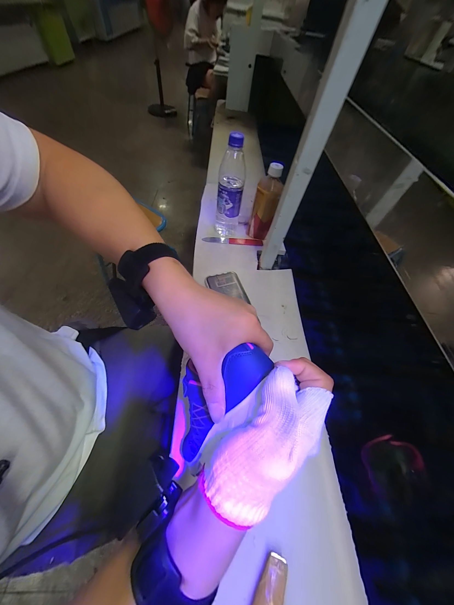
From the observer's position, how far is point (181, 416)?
343mm

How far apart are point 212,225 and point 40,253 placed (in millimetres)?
1256

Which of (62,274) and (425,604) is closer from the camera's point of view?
(425,604)

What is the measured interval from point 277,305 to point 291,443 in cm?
36.1

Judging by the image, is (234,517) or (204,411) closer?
(234,517)

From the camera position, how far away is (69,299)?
50.02 inches

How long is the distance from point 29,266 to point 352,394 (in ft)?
5.528

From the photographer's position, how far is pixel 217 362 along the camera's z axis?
0.204 metres

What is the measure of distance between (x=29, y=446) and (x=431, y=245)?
844mm

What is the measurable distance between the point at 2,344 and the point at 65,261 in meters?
1.331

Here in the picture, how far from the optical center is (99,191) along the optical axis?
23.5cm

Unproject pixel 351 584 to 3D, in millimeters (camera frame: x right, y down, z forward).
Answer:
(159, 362, 262)

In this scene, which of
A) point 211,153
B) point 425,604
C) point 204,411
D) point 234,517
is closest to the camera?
point 234,517

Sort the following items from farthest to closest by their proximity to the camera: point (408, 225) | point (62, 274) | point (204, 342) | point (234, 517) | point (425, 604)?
point (62, 274), point (408, 225), point (425, 604), point (204, 342), point (234, 517)

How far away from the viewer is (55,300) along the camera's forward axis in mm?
1237

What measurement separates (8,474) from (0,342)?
15.3cm

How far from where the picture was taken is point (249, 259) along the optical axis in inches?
21.50

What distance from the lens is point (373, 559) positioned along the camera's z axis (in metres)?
0.317

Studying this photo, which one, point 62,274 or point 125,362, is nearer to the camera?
point 125,362

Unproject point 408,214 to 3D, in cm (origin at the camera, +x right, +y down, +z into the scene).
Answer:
(42.6, -20.6, 47.9)

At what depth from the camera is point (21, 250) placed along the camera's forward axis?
1.189m

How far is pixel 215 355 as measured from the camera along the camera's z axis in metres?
0.205

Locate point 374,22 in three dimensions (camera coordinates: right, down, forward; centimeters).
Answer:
(15.3, -29.0, 21.2)
